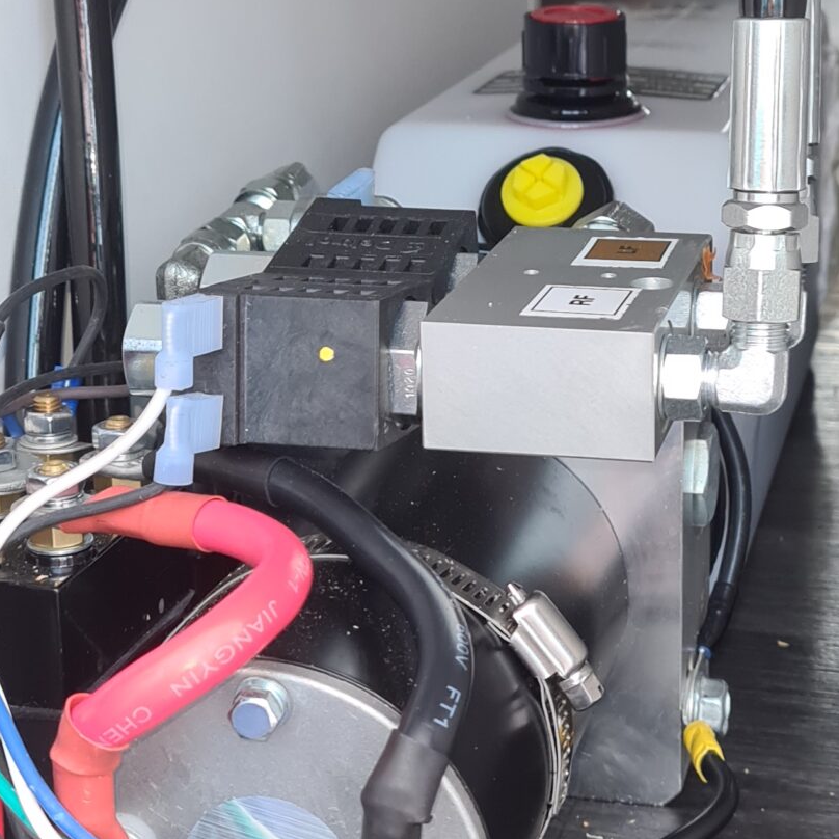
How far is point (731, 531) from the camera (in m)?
0.495
